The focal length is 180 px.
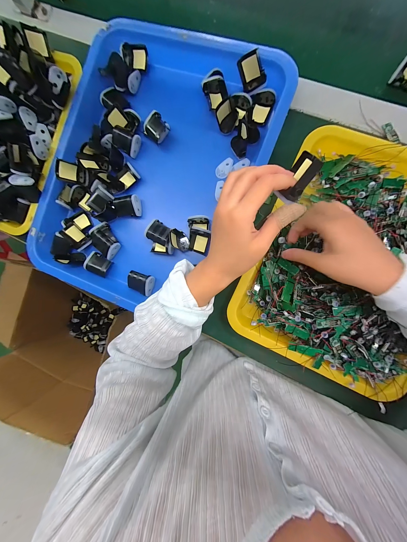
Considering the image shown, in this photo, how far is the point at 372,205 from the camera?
25.9cm

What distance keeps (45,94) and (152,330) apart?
421mm

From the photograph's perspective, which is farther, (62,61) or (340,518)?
(62,61)

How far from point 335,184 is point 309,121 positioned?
0.119m

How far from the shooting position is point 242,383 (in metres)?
0.273

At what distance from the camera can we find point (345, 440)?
0.650 feet

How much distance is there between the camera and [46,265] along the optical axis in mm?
312

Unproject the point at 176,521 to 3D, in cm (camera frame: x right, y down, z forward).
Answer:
(-2.0, 18.2, 13.3)

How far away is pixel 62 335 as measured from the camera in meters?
0.942

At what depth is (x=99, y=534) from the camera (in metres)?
0.124

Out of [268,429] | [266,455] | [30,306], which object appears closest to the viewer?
[266,455]

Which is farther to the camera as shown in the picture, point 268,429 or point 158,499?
point 268,429

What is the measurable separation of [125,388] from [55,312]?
0.939 m

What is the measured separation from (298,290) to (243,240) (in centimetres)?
13.9

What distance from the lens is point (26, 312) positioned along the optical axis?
767 millimetres

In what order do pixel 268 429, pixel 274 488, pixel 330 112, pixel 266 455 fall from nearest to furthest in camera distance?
pixel 274 488, pixel 266 455, pixel 268 429, pixel 330 112

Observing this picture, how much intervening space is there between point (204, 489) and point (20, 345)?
0.991 meters

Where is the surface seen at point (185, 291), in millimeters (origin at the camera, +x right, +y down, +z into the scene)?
(-21, 25, 220)

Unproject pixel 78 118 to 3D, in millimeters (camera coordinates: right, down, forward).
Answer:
(-210, -257, 308)

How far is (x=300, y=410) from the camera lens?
242 mm

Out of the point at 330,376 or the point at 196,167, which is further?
the point at 196,167

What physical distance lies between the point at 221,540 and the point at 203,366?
0.179 meters

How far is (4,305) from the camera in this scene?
2.775 feet
